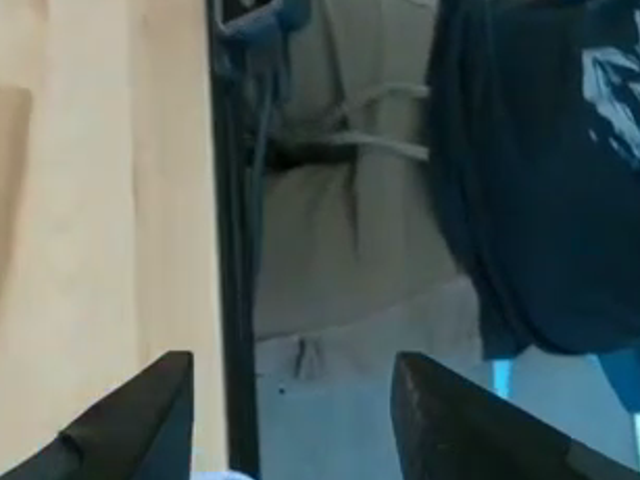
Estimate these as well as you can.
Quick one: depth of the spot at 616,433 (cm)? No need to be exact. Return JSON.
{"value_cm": 256}

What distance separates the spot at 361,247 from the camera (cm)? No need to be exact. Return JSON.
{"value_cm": 63}

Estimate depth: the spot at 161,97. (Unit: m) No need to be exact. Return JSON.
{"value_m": 0.35}

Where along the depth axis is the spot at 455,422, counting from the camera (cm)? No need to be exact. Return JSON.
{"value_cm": 8}

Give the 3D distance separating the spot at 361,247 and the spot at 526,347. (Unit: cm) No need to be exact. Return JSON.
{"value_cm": 20}

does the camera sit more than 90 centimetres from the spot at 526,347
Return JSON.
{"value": false}

